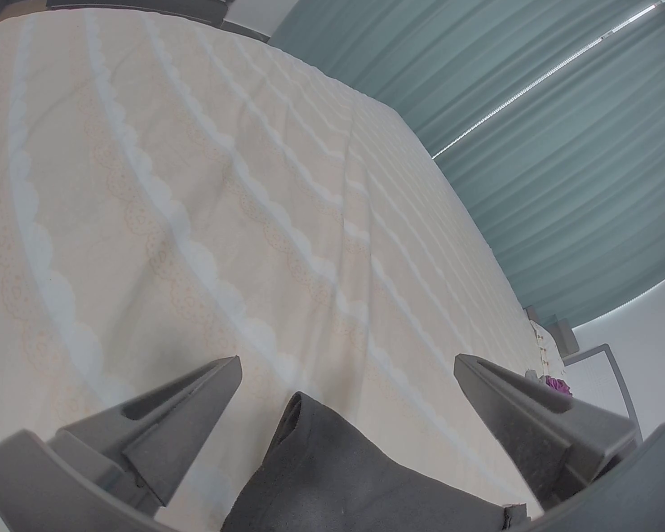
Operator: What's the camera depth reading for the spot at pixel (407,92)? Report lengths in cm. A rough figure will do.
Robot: The spot at pixel (407,92) sits 117 centimetres from the camera.
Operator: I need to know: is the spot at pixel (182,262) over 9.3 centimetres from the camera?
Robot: yes
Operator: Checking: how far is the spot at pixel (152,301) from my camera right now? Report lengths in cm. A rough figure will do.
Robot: The spot at pixel (152,301) lies at roughly 10 centimetres from the camera.
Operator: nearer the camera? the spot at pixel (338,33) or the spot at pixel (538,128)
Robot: The spot at pixel (338,33) and the spot at pixel (538,128) differ in depth, and the closer of them is the spot at pixel (538,128).
